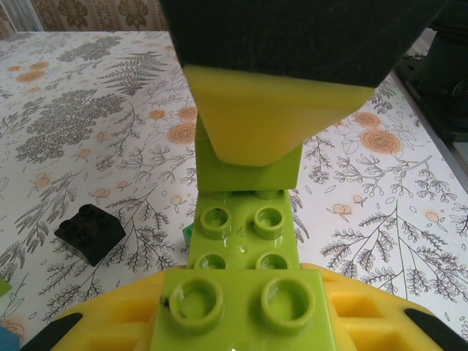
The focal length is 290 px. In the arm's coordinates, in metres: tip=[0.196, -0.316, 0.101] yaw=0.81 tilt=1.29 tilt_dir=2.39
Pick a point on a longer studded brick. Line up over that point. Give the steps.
Longer studded brick: pixel (240, 242)
Where the gripper would land: (241, 280)
Gap right in the picture ≈ 0.001 m
Gap up in the picture ≈ 0.001 m
Picture right, in the arm's axes = (cos(yaw), sin(yaw)) = (cos(0.81), sin(0.81)) = (0.689, 0.724)
Picture up, in the arm's axes = (-sin(yaw), cos(yaw)) = (-0.724, 0.689)
Move = gap right × picture right + gap up × picture up = 0.001 × (0.689, 0.724) + 0.001 × (-0.724, 0.689) = (0.000, 0.001) m
Target = tip + move = (0.196, -0.316) + (0.000, 0.001) = (0.196, -0.315) m
Length of the move = √(0.000² + 0.001²) = 0.001 m
Lined up before the move (within 0.02 m)? 0.001 < 0.02, so yes
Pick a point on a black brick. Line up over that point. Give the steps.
Black brick: pixel (90, 232)
Where the gripper would land: (241, 280)
Gap right in the picture ≈ -0.106 m
Gap up in the picture ≈ 0.072 m
Picture right, in the arm's axes = (cos(yaw), sin(yaw)) = (cos(0.81), sin(0.81)) = (0.689, 0.724)
Picture up, in the arm's axes = (-sin(yaw), cos(yaw)) = (-0.724, 0.689)
Move = gap right × picture right + gap up × picture up = -0.106 × (0.689, 0.724) + 0.072 × (-0.724, 0.689) = (-0.125, -0.027) m
Target = tip + move = (0.196, -0.316) + (-0.125, -0.027) = (0.071, -0.343) m
Length of the move = √((-0.125)² + (-0.027)²) = 0.128 m
Lined up before the move (within 0.02 m)? 0.128 ≥ 0.02, so no
